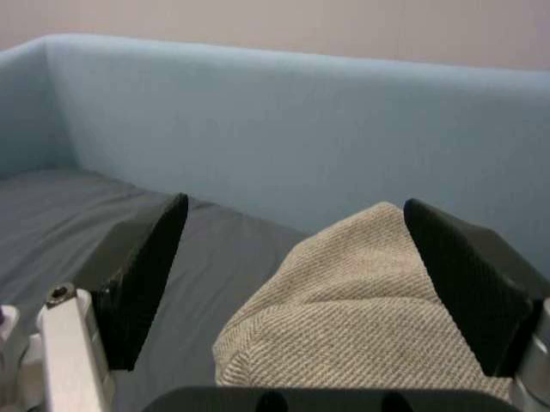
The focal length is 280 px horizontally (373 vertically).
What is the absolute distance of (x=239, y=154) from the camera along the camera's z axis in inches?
33.33

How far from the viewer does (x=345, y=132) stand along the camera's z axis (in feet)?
2.430

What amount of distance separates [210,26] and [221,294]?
27.25 inches

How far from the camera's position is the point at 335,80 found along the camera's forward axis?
28.38 inches

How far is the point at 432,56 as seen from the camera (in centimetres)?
74.9

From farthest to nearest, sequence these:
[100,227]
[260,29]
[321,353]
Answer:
[260,29], [100,227], [321,353]

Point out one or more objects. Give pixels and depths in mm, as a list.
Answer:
- garment (361, 317): 364 mm

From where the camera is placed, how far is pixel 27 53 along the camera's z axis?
907mm

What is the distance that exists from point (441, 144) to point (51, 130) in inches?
49.35

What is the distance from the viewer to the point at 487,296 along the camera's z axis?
0.084 metres

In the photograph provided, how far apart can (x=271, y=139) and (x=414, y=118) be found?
373 millimetres

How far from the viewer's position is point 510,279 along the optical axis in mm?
78

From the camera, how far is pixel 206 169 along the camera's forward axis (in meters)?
0.893

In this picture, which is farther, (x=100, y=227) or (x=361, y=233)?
(x=100, y=227)

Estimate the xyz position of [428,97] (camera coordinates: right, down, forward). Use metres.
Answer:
(0.376, -0.201, 0.666)

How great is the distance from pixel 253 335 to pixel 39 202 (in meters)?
0.719

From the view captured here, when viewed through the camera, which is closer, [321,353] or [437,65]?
[321,353]

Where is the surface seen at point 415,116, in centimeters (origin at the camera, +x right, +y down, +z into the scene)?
(35.3, -17.1, 68.2)
